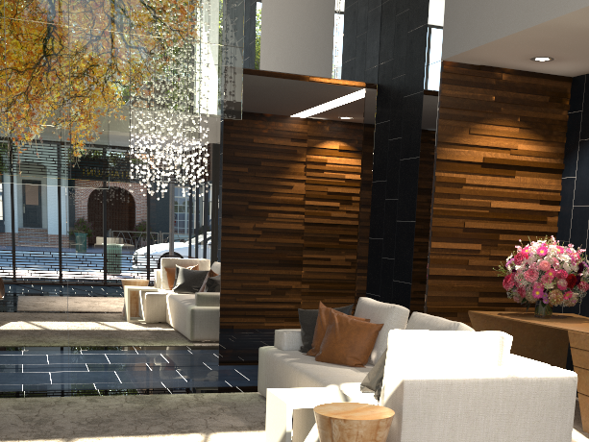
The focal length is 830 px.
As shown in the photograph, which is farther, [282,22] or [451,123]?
[282,22]

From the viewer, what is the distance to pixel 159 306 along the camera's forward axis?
7935 millimetres

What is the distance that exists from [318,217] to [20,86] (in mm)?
5423

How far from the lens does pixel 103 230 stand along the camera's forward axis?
7786 millimetres

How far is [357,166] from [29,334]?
18.1 feet

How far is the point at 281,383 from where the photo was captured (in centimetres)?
602

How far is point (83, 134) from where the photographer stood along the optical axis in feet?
22.5

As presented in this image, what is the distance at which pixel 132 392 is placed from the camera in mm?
6650

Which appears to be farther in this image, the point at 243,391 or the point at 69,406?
the point at 243,391

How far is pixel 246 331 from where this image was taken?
427 inches

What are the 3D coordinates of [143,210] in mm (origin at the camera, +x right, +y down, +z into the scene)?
(-1382, -70, 7896)

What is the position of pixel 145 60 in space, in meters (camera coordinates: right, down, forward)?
(-1.16, -1.22, 6.99)

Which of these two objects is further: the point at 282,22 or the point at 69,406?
the point at 282,22

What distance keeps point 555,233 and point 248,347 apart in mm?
3697

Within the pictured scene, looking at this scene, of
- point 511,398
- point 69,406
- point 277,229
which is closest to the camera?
point 511,398

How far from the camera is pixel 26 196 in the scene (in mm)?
7595

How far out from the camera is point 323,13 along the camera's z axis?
27.6 feet

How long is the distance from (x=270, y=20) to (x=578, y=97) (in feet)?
9.54

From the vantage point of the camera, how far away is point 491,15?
6.53 meters

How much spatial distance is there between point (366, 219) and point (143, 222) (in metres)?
2.26

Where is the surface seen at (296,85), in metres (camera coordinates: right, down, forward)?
(0.03, -1.35, 8.99)

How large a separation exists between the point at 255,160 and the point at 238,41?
408 centimetres

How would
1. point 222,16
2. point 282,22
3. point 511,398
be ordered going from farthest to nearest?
1. point 282,22
2. point 222,16
3. point 511,398
